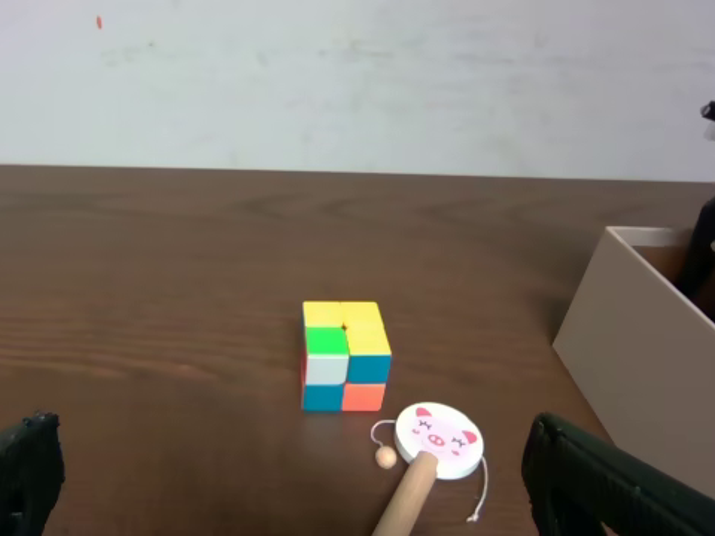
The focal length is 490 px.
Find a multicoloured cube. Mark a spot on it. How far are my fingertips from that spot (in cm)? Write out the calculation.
Where the fingertips would meet: pixel (283, 440), depth ≈ 9.5 cm
Multicoloured cube: pixel (347, 358), depth ≈ 27.9 cm
Ahead = object depth - fingertip depth = 27.9 - 9.5 = 18.4 cm
Right of the fingertips ≈ 3.5 cm
Down from the fingertips ≈ 1.8 cm
Distance = sqrt(ahead^2 + right^2 + down^2) = sqrt(18.4^2 + 3.5^2 + 1.8^2) = 18.8 cm
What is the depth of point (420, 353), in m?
0.352
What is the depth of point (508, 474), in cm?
27.3
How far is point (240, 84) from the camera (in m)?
0.559
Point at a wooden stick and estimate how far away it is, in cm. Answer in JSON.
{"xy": [407, 501], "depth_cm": 24.5}
